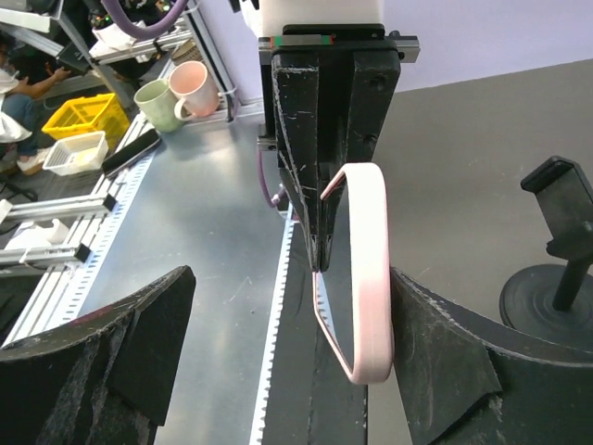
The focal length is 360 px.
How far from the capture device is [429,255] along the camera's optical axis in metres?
0.481

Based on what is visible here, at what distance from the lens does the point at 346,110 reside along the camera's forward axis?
19.0 cm

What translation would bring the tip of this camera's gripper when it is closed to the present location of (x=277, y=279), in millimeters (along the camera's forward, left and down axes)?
(371, 23, 57)

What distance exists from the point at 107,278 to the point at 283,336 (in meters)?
0.347

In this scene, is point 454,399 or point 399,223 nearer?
point 454,399

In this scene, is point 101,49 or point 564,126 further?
point 101,49

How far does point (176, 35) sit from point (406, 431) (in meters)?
1.189

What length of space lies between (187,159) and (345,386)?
549mm

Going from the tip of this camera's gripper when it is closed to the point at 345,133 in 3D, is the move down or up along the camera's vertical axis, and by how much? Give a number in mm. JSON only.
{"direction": "up", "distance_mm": 70}

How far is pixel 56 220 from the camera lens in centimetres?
72.4

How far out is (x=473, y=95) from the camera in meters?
0.637

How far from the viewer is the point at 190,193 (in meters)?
0.691

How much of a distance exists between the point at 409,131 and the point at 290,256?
30.8cm

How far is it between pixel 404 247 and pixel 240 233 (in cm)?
25.8

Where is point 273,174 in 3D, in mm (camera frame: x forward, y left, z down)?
(658, 41, -92)

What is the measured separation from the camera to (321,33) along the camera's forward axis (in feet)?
0.570

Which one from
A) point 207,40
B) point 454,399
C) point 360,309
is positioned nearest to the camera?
point 454,399

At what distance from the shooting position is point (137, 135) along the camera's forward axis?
0.880 m

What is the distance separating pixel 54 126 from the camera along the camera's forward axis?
100.04 inches

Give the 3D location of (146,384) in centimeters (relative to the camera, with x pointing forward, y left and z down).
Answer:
(10.3, 4.3, 4.5)

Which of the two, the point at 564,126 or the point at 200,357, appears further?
the point at 564,126

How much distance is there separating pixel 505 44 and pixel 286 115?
0.660m

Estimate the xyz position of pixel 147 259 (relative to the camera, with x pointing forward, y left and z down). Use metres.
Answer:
(0.617, 0.253, 0.057)

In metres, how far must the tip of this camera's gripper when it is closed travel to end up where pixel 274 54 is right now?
0.102

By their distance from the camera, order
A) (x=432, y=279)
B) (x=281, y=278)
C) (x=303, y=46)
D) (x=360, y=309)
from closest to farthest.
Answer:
(x=360, y=309)
(x=303, y=46)
(x=432, y=279)
(x=281, y=278)

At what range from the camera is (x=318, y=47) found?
0.168 meters

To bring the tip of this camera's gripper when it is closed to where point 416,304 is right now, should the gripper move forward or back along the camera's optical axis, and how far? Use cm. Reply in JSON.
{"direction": "back", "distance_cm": 4.0}
